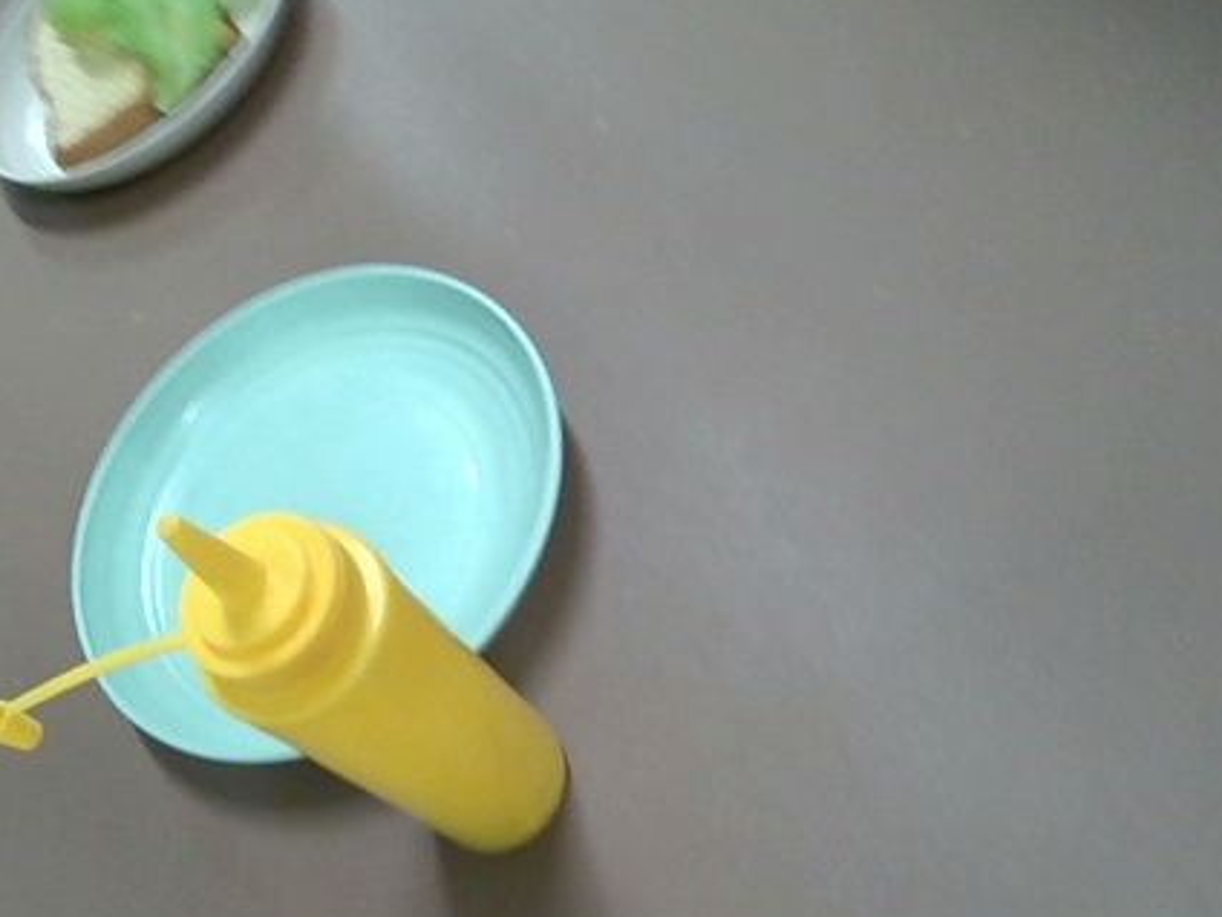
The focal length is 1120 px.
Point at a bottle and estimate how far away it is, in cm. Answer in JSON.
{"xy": [301, 627], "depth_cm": 22.2}
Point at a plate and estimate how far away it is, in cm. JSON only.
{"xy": [373, 399], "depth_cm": 43.3}
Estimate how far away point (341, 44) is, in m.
0.548
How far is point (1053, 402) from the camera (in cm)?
33.5
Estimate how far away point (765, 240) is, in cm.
40.1
